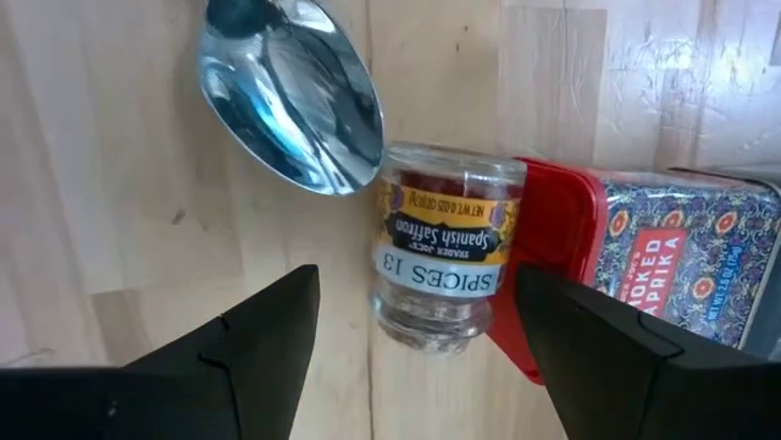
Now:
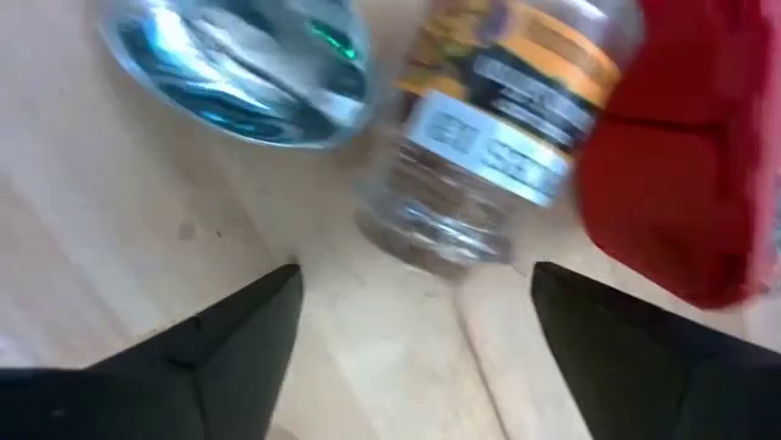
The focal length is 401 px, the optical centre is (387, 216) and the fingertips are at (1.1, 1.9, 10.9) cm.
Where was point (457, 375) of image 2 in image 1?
[351, 396]
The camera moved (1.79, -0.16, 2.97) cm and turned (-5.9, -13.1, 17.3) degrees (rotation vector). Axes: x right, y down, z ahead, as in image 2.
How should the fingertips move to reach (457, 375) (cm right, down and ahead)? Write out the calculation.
Match in image 1: (351, 396)
Lens distortion: small
Corrected for the turn = (351, 396) rotated by (5.9, 13.1, -17.3) degrees = (490, 341)
Shift in y = 341 − 375 = -34 px
Pixels from centre = 341 − 216 = 125 px
Depth = (focal length × move down − pixels from centre × move ahead) / shift = (401 × (-0.16) − 125 × 2.97) / (-34) = (-64.16 − 371.25) / (-34) = -435.41 / (-34) = 12.8 cm
Right of the camera = (x − centre x) × depth / focal length = (457 − 387) × 12.8 / 401 = 2.2 cm
Down from the camera = (y − centre y) × depth / focal length = (375 − 216) × 12.8 / 401 = 5.1 cm
From the fingertips = (right, down, depth) − fingertips = (2.2, 5.1, 12.8) − (1.1, 1.9, 10.9) = (1.1, 3.2, 1.9) cm
If I closed now, would that point be between the fingertips? no
